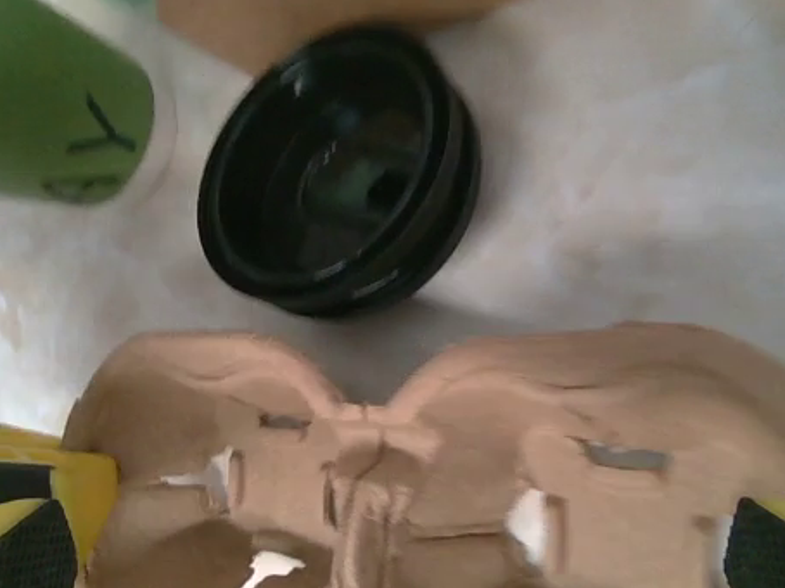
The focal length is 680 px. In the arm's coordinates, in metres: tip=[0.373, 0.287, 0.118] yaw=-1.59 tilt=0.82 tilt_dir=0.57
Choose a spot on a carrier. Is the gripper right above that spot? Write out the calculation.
Carrier: pixel (433, 460)
Going straight down, the gripper lands at: (562, 486)
Offset right in the picture ≈ -0.026 m
Offset up in the picture ≈ 0.005 m
Picture right, in the arm's axes = (cos(yaw), sin(yaw)) = (cos(-1.59), sin(-1.59)) = (-0.019, -1.000)
Picture up, in the arm's axes = (-sin(yaw), cos(yaw)) = (1.000, -0.019)
Move = offset right · picture right + offset up · picture up = -0.026 · (-0.019, -1.000) + 0.005 · (1.000, -0.019) = (0.005, 0.026) m
Target = tip + move = (0.373, 0.287) + (0.005, 0.026) = (0.378, 0.313) m
Distance to move = √(0.005² + 0.026²) = 0.026 m
Lined up (within 0.02 m)? 0.026 ≥ 0.02, so no
